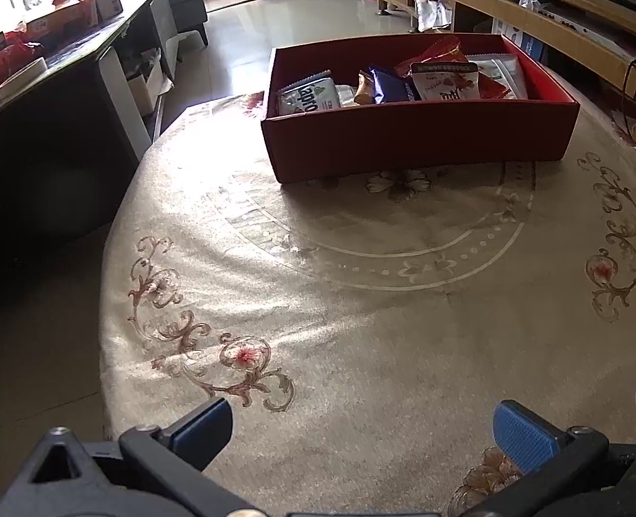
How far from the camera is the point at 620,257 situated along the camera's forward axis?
0.260 metres

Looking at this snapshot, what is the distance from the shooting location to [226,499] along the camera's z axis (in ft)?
0.206

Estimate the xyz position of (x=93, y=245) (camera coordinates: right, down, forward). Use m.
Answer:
(-0.424, -0.036, 0.665)

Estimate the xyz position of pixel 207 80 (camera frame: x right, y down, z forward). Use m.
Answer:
(-0.403, -0.643, 1.291)

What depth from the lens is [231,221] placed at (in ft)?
1.106

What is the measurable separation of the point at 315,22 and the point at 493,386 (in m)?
1.873

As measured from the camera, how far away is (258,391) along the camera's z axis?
23.6 centimetres

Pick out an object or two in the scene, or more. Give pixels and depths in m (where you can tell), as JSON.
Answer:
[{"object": "dark low table", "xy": [38, 97]}, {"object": "beige floral cloth", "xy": [359, 312], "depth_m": 0.263}, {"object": "dark red box", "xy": [418, 138], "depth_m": 0.321}]

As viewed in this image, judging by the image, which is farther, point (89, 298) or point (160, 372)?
point (89, 298)

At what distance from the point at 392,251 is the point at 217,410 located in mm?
198

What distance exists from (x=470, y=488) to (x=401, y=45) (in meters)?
0.449

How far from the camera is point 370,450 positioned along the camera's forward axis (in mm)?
203

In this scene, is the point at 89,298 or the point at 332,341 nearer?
the point at 332,341

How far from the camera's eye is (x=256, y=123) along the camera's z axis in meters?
0.438

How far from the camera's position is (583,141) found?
356 mm

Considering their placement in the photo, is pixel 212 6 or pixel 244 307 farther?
pixel 212 6

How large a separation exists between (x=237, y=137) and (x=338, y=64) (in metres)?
0.146

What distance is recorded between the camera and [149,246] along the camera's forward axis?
334mm
